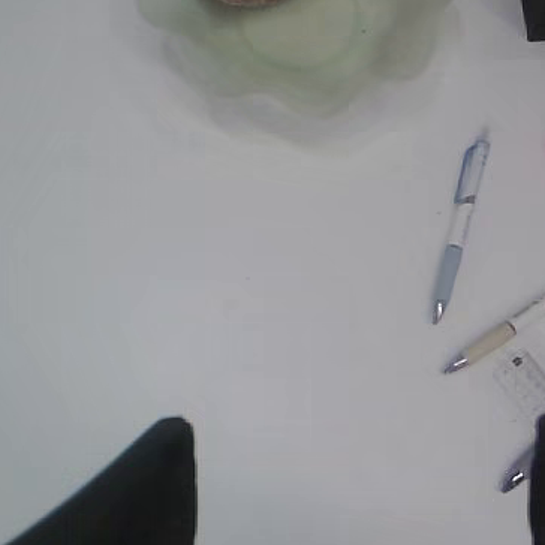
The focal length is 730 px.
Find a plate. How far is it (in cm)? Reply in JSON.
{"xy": [360, 29], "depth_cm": 54.9}
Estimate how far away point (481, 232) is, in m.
0.515
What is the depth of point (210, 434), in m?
0.466
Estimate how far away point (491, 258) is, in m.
0.510
